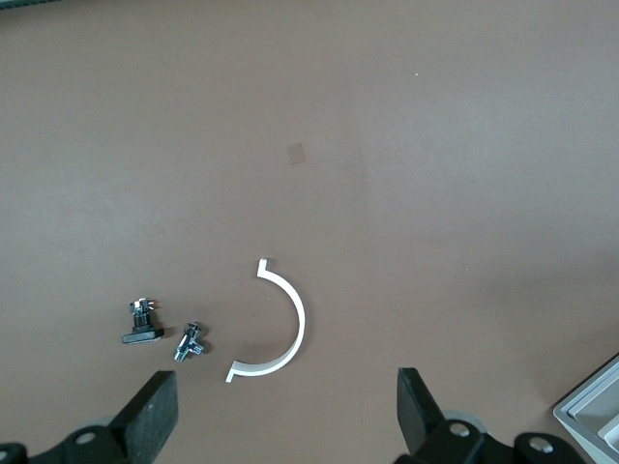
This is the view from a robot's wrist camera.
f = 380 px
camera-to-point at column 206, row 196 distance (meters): 0.567
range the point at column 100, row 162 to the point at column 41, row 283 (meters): 0.210
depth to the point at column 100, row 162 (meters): 0.565
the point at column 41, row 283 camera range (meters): 0.575
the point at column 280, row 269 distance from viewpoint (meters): 0.573
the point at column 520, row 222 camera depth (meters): 0.568
